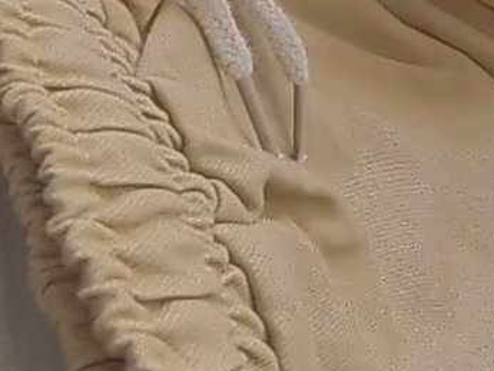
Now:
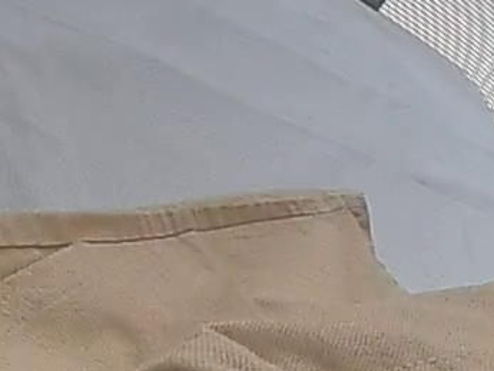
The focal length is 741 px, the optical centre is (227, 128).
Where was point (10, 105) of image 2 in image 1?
out of view
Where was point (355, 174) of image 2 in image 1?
out of view
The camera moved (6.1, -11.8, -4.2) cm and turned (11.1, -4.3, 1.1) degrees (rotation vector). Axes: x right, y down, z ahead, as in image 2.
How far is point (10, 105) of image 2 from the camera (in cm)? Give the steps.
In image 1: out of view, so can't triangulate
Depth by eye: about 39.5 cm
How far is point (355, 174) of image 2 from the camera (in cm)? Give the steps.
In image 1: out of view, so can't triangulate
Depth by eye: about 68.1 cm
